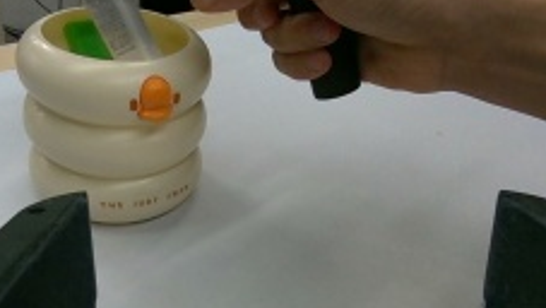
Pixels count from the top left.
(1) Next: pixel <186, 285> or pixel <25, 249>, which is closer to the camera?
Solution: pixel <25, 249>
(2) Where along the depth axis is pixel <162, 289>, counting from the camera (cm)? Round it. Number only.
Solution: 26
(3) How far is it from pixel <431, 222> over to pixel <162, 289> (cm)? Round it. Number only.
Solution: 19
(4) What distance separates pixel <263, 140> from the camera (cm)? Round it. Number only.
Solution: 40
(5) If you stretched a string from pixel <25, 249> straight to pixel <186, 285>, how long would it be (cm)? Round it. Number only.
Solution: 20
(6) Depth of pixel <383, 30> from the viewer (cm)? Round it. Number only.
Solution: 22
